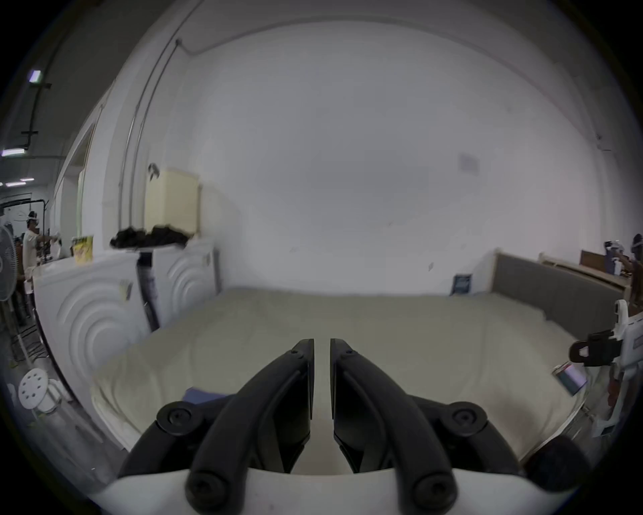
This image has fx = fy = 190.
The point at <431, 308> — depth, in centimetres?
Answer: The range from the camera to the point at <431, 308> is 96.1 cm.
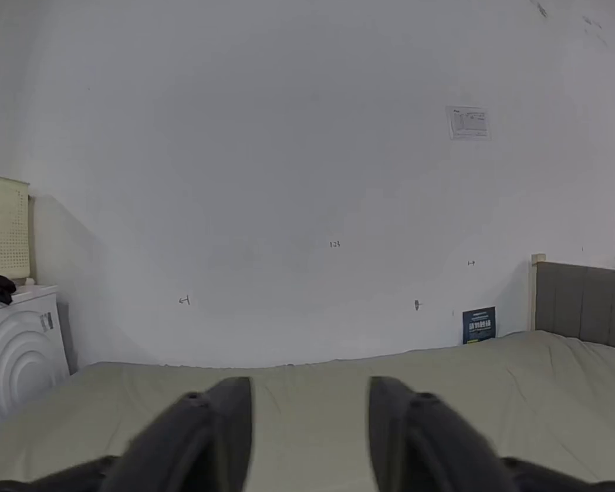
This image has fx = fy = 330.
The point at <302, 35> — depth, in centimetres?
Answer: The range from the camera to the point at <302, 35> is 133.3 cm.
